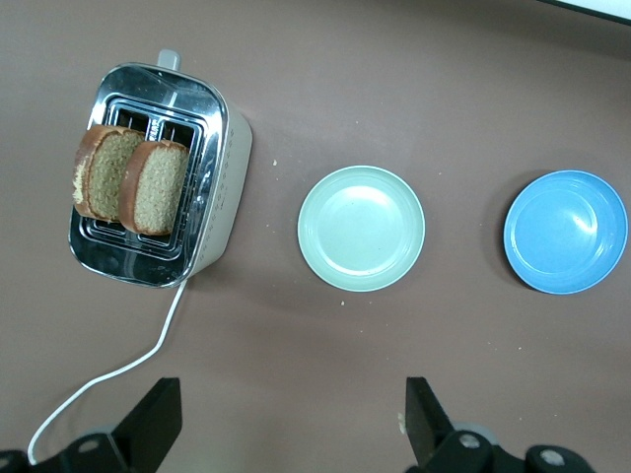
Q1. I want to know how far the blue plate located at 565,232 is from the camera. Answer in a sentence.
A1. The camera sees the blue plate located at 565,232 at a depth of 24.0 inches.

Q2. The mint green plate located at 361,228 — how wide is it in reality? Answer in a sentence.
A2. Measured across, the mint green plate located at 361,228 comes to 7.8 inches.

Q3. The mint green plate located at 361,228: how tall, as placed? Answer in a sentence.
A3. The mint green plate located at 361,228 rises 0.8 inches from the work surface.

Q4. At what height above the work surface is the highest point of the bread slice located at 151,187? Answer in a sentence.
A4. Measured up from the work surface, the highest point of the bread slice located at 151,187 is at 9.1 inches.

